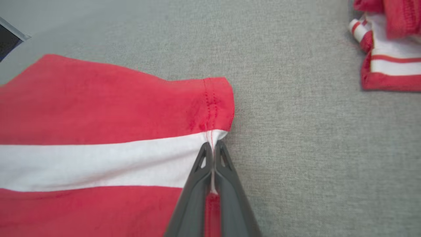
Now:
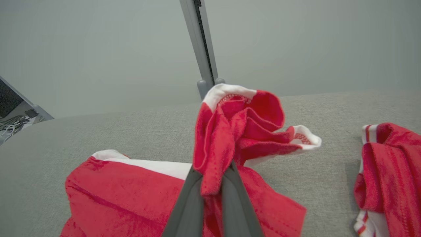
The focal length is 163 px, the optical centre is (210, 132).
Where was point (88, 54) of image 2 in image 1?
out of view
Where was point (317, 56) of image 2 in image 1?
out of view
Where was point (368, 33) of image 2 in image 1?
out of view
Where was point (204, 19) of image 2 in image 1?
out of view
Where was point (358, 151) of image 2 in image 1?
out of view
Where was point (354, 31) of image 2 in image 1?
out of view
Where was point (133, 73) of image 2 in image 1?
out of view
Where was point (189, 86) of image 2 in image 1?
out of view
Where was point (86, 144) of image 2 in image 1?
[77, 30]
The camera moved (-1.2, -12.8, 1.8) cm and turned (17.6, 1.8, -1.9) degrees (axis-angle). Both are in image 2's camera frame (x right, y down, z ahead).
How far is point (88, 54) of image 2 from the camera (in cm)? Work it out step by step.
Match in image 1: out of view, so can't triangulate
Depth: about 60.9 cm
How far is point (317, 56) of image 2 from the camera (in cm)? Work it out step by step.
Match in image 1: out of view, so can't triangulate
Depth: about 50.9 cm
